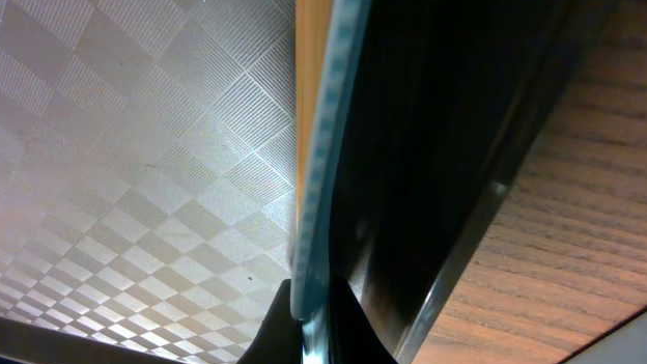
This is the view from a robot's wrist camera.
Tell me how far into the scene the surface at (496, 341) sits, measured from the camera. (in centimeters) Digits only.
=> 10.8
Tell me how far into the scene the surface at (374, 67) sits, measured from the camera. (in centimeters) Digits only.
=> 6.2
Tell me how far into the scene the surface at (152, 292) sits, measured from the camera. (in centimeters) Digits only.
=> 13.0
